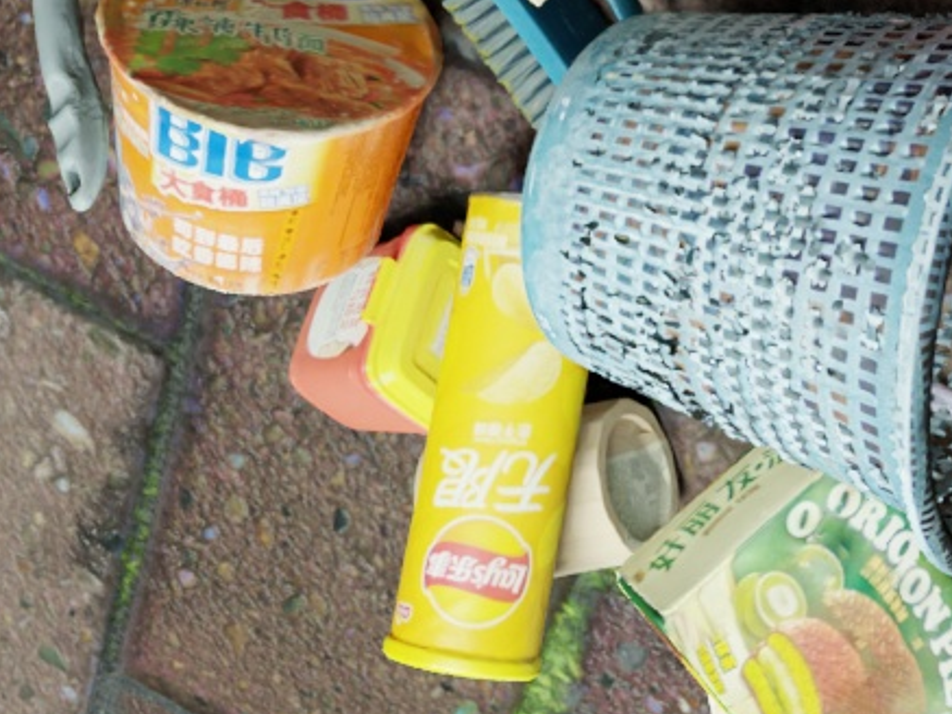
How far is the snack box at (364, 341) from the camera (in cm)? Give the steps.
Opposite edges: (420, 224), (379, 432)
Physical size ~ 10.3 cm
Apparent size = sqrt((420 - 379)**2 + (432 - 224)**2) = 212 px
Focal length ~ 2000 px
Depth = focal length * physical size / apparent size = 2000 * 10.3 / 212 = 97.2 cm
